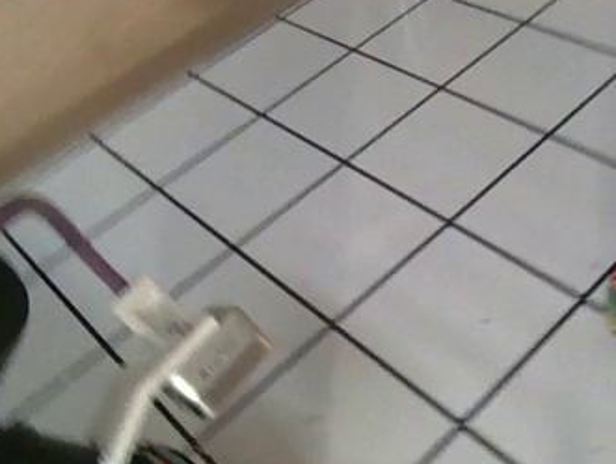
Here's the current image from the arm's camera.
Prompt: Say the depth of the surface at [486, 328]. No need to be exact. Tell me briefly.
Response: Close to 39 centimetres.

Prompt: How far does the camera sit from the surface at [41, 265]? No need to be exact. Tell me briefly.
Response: About 52 centimetres from the camera.

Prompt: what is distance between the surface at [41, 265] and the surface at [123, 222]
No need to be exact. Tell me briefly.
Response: Estimated: 6 centimetres.

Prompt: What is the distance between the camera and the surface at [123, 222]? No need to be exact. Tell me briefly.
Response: Looks like 53 centimetres.

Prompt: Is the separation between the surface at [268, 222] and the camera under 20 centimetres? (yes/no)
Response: No.

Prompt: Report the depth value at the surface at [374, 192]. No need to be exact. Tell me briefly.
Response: It's roughly 49 centimetres from the lens.

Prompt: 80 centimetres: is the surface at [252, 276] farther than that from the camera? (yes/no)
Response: No.

